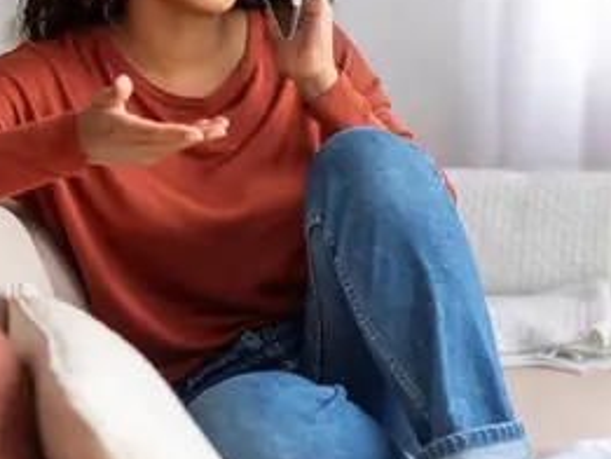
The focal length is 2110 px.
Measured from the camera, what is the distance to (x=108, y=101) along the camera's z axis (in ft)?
5.94

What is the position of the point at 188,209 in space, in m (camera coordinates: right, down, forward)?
(-0.13, -0.02, 2.30)

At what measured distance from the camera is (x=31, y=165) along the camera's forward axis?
1.91m

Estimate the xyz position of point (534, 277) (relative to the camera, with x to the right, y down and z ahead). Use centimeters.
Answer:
(35, 7, 318)

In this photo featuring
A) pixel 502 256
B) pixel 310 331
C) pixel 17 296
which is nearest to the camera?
pixel 17 296

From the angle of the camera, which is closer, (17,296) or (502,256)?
(17,296)

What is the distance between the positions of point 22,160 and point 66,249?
1.61ft

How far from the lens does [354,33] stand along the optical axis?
4.31 m

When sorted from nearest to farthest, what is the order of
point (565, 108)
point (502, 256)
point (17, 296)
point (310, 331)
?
point (17, 296) → point (310, 331) → point (502, 256) → point (565, 108)

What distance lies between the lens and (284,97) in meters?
2.39

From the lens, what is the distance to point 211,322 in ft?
7.56

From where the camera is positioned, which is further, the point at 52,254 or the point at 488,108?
the point at 488,108

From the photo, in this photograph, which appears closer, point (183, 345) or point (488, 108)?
point (183, 345)

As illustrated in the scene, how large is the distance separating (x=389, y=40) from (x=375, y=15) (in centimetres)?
6

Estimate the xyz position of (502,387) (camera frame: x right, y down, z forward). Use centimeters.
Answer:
(18, 15, 196)

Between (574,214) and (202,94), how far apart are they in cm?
101

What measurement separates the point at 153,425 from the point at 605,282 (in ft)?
5.62

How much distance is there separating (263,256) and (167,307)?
12 cm

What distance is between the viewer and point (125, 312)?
229cm

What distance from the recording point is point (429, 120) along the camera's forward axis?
4.32 m

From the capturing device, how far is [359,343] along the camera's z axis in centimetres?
213

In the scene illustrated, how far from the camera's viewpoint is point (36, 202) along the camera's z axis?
7.88ft

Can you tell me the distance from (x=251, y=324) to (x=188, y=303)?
0.08 meters
